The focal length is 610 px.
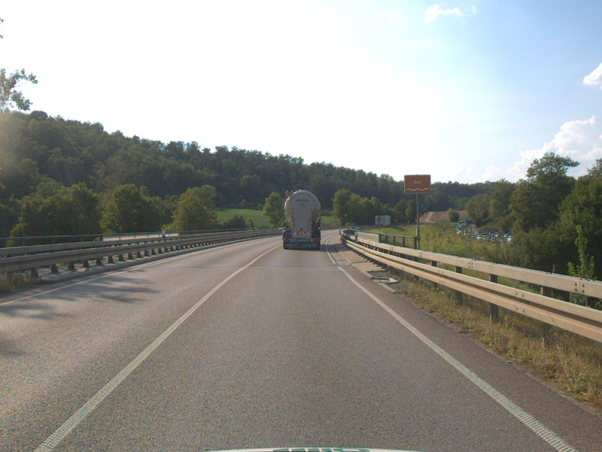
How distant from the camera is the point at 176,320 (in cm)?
949

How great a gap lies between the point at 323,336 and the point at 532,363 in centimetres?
275

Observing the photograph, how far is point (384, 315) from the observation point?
34.6ft

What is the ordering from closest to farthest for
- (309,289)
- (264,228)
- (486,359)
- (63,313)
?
(486,359)
(63,313)
(309,289)
(264,228)

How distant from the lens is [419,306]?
38.5ft

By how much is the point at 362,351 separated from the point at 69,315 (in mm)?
5247

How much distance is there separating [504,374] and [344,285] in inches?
370

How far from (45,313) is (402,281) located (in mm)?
8092

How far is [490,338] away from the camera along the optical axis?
8.39m

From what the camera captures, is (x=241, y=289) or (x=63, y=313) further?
(x=241, y=289)

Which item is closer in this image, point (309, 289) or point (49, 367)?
point (49, 367)

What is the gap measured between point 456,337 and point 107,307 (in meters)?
6.18

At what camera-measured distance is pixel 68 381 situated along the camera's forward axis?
5.74 m

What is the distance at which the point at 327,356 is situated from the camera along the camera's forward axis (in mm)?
7079

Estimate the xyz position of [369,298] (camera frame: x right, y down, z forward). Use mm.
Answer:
(1442, 1456, 12887)

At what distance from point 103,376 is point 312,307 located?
226 inches

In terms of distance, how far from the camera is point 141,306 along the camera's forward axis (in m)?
11.3

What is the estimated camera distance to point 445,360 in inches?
276

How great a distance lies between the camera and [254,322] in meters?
9.56

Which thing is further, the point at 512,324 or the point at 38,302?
the point at 38,302

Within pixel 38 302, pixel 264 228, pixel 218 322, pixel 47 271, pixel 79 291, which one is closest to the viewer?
pixel 218 322

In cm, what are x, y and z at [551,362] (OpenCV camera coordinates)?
(272, 141, 668)

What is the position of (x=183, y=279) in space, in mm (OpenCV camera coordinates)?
(-3220, 1399, 16609)
